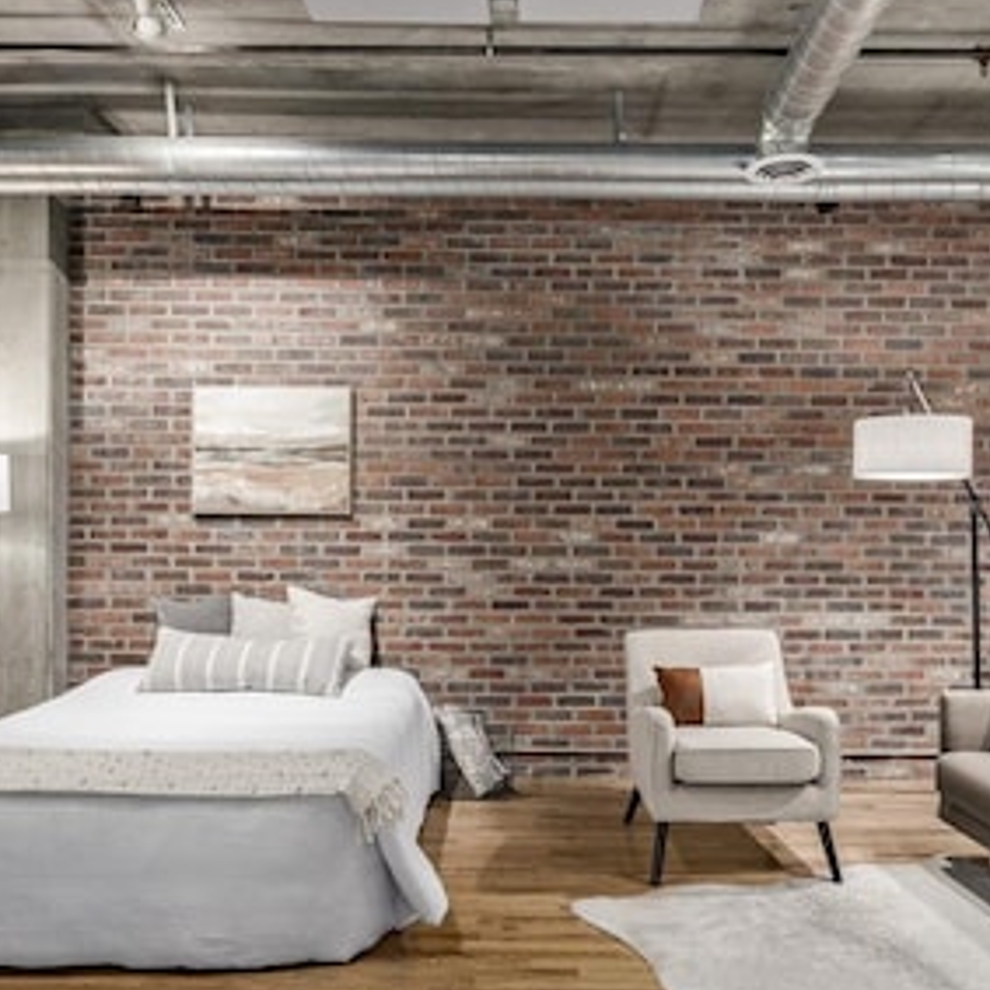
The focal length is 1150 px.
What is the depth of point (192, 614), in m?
5.398
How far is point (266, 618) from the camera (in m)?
5.330
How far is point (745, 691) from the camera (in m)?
4.723
